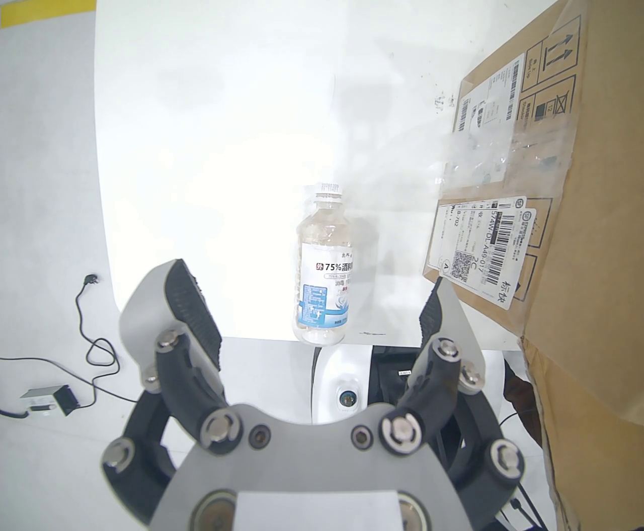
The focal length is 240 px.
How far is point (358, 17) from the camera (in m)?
0.245
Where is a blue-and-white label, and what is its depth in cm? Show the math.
Position in the image: (325, 270)
Edge pixels: (321, 327), (328, 246)
Span in pixels = √((328 − 321)² + (327 − 246)²) = 81 px
Real span ≈ 8.7 cm
Distance from the camera = focal length × real span / span in pixels = 240 × 8.7 / 81 = 25.8 cm
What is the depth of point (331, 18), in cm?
24.5
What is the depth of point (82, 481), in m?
1.177
